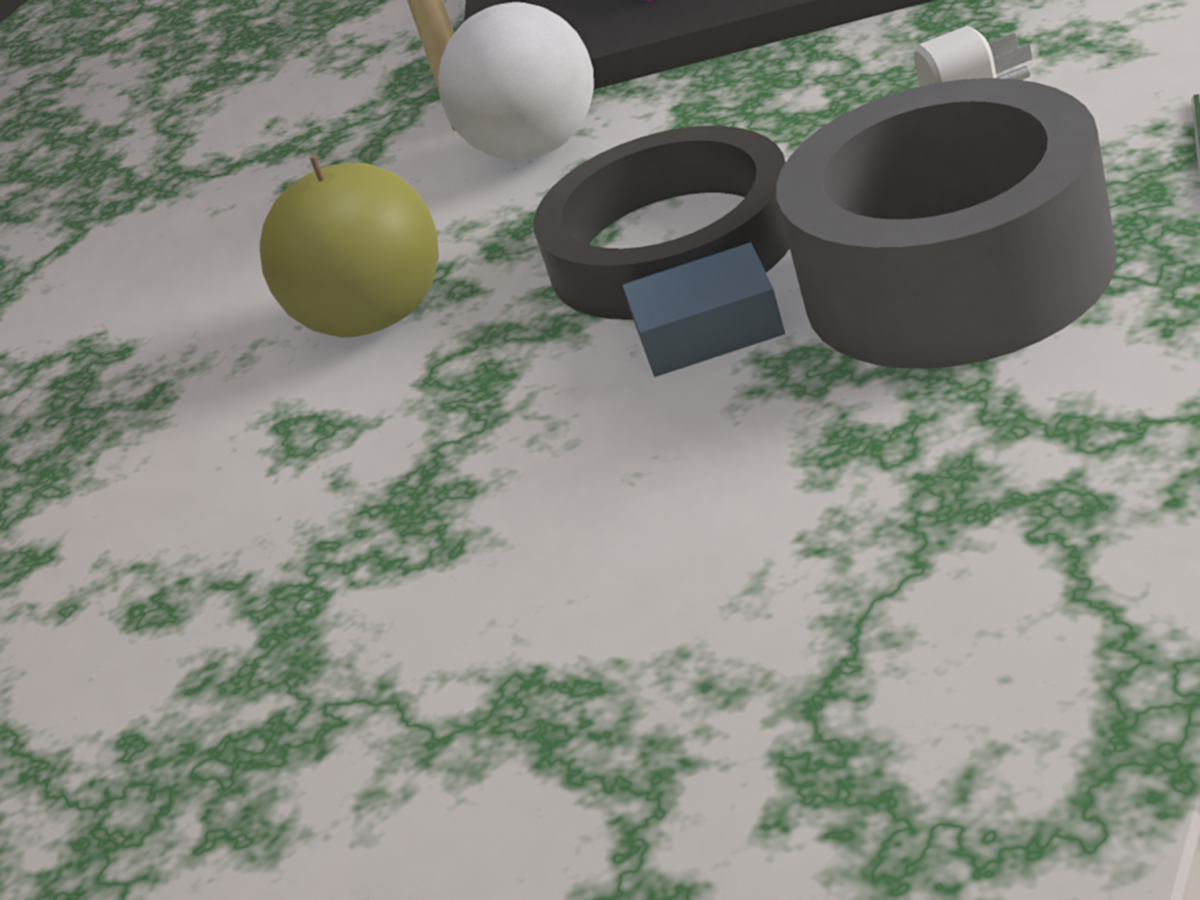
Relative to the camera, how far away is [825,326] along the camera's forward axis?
71.7 cm

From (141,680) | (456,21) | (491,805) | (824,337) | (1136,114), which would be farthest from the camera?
(456,21)

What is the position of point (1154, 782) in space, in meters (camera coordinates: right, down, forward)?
(0.139, 0.083, 0.526)

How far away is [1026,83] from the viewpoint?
2.401ft

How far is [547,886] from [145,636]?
20.3cm

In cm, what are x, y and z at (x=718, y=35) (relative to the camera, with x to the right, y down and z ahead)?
(5.2, -18.2, 92.2)

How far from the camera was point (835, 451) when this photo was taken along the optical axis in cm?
67.3

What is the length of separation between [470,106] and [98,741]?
12.86 inches

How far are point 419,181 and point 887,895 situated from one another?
47.4cm

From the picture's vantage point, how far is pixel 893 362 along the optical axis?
700 mm

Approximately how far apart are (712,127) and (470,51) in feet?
0.36

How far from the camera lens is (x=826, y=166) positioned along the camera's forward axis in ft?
2.38

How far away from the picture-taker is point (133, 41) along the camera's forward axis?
114.2 cm

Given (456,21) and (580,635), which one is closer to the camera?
(580,635)

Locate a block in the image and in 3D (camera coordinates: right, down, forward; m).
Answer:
[704, 309], at (0.036, -0.048, 0.726)

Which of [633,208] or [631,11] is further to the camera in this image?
[631,11]

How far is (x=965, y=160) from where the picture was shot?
0.75 m

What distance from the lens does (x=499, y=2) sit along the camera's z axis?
100.8 cm
